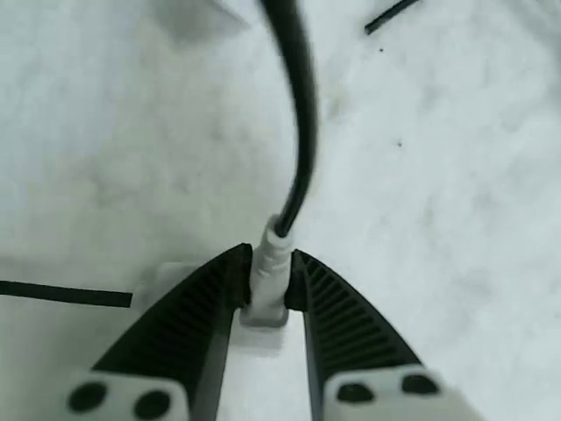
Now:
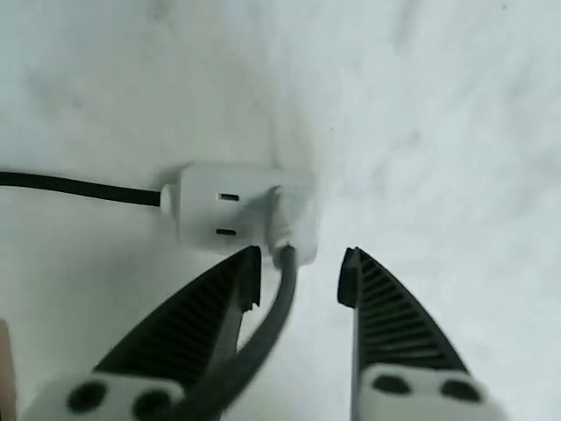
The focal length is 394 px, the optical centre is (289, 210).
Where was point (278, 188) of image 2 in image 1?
hidden
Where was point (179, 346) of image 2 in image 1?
on the gripper
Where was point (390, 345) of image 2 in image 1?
on the gripper
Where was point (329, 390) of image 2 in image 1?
out of view
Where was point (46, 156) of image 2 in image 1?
out of view
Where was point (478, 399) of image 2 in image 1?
on the gripper
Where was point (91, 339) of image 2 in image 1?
out of view
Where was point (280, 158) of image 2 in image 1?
hidden
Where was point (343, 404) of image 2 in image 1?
out of view
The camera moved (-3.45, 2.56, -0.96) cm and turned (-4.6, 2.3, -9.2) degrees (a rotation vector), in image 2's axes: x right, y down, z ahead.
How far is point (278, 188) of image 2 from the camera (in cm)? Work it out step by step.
Same point in image 1: hidden, so can't triangulate
Depth ~ 14.5 cm
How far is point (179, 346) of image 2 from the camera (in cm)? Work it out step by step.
Same point in image 1: it moves with the camera, so can't triangulate
Depth ~ 9.0 cm
